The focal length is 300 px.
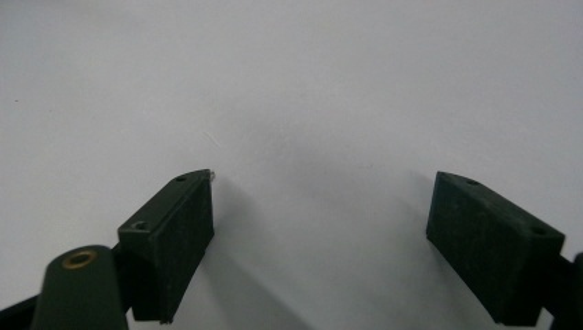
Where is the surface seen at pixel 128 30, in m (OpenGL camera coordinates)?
(-0.085, 0.070, -0.155)

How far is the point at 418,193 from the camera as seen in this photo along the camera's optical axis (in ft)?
0.356

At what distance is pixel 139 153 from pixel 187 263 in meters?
0.065

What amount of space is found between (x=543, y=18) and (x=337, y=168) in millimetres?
150

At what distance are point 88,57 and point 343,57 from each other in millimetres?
124

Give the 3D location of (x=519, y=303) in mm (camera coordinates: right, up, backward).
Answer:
(44, -27, -58)

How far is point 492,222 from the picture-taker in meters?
0.063

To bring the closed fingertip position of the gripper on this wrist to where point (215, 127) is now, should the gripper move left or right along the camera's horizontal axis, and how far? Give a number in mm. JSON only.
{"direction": "left", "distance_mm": 40}

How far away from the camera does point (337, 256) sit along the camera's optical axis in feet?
0.320

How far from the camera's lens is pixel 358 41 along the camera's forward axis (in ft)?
0.493

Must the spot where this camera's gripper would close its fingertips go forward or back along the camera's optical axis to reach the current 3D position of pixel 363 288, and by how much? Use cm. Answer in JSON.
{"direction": "back", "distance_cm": 2.0}

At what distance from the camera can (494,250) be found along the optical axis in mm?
62

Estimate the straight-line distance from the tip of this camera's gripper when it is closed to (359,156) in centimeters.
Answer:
2.1

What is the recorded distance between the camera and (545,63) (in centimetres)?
14.3

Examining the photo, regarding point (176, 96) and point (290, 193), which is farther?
point (176, 96)

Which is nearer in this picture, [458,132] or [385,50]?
[458,132]

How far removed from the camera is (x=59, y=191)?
10.9cm

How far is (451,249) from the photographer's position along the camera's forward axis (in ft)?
0.246

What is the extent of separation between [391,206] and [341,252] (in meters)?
0.025

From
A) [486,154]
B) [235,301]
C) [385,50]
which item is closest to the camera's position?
[235,301]

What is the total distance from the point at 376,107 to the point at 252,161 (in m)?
0.058

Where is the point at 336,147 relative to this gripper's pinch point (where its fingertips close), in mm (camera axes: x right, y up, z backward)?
(9, 13, -6)

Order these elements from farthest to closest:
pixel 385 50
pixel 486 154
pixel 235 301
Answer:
pixel 385 50, pixel 486 154, pixel 235 301

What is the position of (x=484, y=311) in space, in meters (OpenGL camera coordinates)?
(0.058, -0.044, -0.089)

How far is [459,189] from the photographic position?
2.87 inches

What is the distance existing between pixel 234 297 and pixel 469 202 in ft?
0.232

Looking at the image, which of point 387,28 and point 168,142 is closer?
point 168,142
